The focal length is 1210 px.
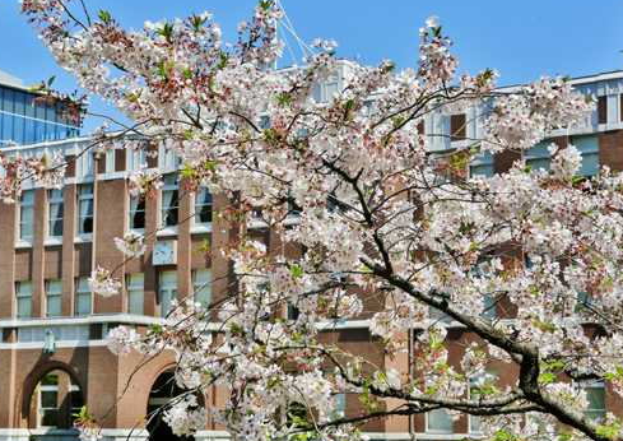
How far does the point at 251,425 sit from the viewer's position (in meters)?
7.34

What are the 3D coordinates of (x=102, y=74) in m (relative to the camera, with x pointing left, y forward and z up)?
(1.44, 8.29, 1.01)

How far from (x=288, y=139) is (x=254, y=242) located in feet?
6.83

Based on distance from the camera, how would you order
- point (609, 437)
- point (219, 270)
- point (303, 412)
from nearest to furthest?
point (609, 437) → point (303, 412) → point (219, 270)

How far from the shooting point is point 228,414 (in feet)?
24.5

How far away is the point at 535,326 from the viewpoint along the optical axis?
8271 millimetres

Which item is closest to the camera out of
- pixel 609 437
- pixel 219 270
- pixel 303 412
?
pixel 609 437

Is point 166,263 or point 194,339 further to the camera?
point 166,263

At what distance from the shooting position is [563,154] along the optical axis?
840 centimetres

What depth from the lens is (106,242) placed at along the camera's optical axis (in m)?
40.4

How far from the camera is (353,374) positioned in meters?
8.20

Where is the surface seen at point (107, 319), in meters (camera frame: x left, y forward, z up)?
(6.29, 37.21, -3.05)

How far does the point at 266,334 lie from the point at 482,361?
99.9 inches

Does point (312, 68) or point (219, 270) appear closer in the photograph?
point (312, 68)

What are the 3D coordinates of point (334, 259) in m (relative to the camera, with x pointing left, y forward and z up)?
(-0.14, 7.37, -0.24)

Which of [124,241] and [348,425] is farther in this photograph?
[124,241]

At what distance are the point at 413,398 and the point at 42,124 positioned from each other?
245 feet

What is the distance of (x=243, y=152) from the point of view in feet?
24.3

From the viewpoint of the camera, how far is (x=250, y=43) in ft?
27.9

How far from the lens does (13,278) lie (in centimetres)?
4218

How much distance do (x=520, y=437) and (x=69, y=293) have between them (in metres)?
34.0

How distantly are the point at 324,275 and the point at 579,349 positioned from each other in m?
2.57

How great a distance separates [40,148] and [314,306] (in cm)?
3475
